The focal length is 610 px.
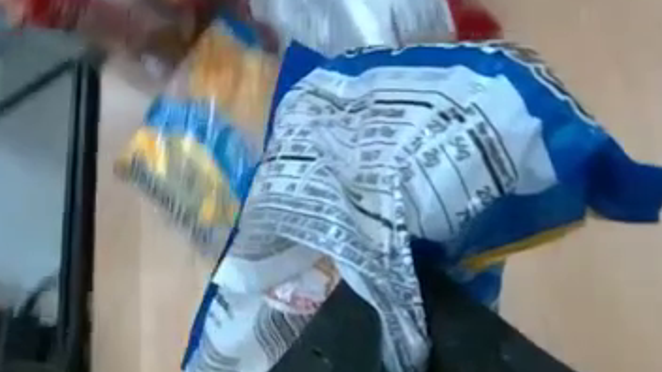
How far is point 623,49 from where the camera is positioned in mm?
251

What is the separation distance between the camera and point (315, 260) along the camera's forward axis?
101mm

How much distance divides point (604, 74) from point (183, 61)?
220 millimetres

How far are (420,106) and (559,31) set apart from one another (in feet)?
0.662

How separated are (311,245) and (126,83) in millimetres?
377

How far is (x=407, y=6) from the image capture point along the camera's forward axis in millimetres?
278

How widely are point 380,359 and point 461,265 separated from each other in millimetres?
30

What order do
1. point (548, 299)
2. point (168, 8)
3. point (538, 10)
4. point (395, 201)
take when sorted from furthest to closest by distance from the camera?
point (168, 8) → point (538, 10) → point (548, 299) → point (395, 201)

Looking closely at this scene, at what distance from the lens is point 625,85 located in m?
0.246

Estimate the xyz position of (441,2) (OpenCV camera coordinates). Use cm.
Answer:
(4.9, -8.2, 27.3)

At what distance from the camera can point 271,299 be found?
4.23 inches

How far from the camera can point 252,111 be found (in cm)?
30.1

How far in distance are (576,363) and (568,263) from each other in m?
0.037

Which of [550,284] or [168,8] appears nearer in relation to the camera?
[550,284]

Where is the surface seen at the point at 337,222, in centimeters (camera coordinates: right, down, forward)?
(0.1, 0.6, 9.4)

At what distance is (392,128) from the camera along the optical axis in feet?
0.313

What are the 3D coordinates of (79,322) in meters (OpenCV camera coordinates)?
(-0.158, 0.086, 0.379)

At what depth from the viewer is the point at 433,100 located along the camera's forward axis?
9.6 centimetres

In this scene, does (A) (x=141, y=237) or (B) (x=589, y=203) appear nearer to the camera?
(B) (x=589, y=203)

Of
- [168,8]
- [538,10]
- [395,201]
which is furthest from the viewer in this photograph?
[168,8]

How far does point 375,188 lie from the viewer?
0.298 ft

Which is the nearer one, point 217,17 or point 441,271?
point 441,271
